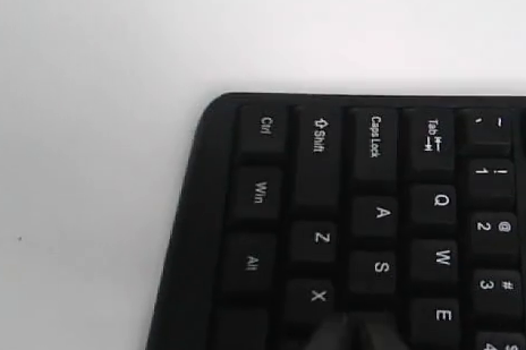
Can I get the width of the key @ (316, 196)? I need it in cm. Edge to edge, the key @ (316, 196) spans 1.5 centimetres.
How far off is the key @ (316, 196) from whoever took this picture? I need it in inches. From where the picture was taken, the key @ (316, 196) is about 7.1 inches away.
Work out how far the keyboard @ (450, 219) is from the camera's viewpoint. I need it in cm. The keyboard @ (450, 219) sits 17.7 centimetres from the camera.
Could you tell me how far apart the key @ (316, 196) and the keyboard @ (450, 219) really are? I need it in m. The keyboard @ (450, 219) lies at a distance from the key @ (316, 196) of about 0.043 metres.
